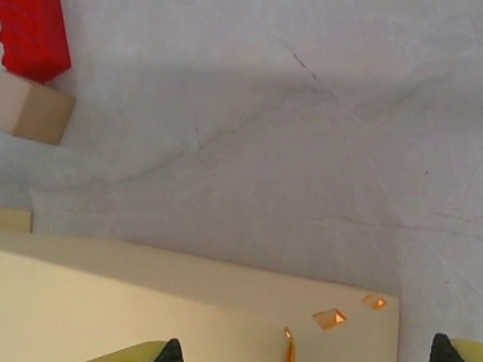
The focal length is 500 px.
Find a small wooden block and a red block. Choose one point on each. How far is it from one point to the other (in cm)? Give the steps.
Small wooden block: pixel (29, 109), depth ~ 26.6 cm
Red block: pixel (32, 36), depth ~ 28.1 cm
Difference in the image plane ~ 4.4 cm
Depth difference = 28.1 - 26.6 = 1.5 cm
Straight-line distance = sqrt(difference in the image plane**2 + depth difference**2) = sqrt(4.4**2 + 1.5**2) = 4.6 cm
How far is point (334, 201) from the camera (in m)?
0.217
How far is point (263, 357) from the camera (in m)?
0.105
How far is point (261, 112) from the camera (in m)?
0.238
